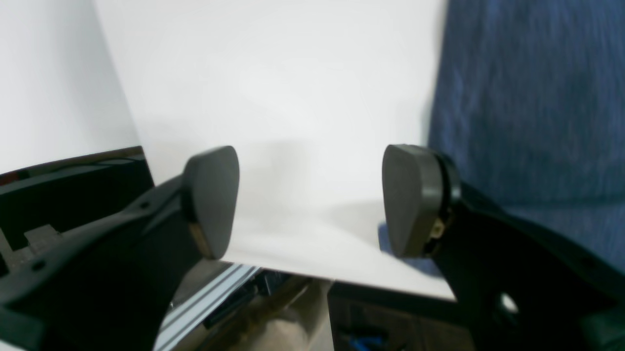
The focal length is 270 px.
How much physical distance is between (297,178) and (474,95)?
14.8 cm

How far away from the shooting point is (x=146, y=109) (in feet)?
0.964

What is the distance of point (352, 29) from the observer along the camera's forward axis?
179 millimetres

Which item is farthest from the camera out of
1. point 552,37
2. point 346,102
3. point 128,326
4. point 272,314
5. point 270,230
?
point 272,314

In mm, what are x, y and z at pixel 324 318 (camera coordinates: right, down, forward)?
(21, 436, 822)

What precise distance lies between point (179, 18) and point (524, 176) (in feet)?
1.002

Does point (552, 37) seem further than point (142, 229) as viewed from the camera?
Yes

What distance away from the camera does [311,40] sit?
196 mm

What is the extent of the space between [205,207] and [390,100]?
0.469 feet

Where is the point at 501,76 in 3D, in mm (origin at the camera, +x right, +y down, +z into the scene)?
(101, -56, 145)

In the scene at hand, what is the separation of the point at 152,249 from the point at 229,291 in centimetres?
60.2

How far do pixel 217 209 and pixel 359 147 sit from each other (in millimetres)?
132

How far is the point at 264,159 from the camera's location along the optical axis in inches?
9.96

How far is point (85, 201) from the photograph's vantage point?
32.77 inches

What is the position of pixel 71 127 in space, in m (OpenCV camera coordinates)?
(-0.388, -0.080, 0.411)

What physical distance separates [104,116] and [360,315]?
616 mm

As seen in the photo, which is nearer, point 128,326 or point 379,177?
point 128,326

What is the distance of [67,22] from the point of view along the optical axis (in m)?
0.385

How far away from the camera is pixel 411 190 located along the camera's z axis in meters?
0.080

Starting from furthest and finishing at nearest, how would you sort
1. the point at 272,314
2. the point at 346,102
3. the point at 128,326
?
the point at 272,314 → the point at 346,102 → the point at 128,326

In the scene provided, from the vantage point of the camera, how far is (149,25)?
262 millimetres

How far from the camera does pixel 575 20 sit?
12.4 cm

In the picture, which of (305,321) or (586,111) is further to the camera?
(305,321)
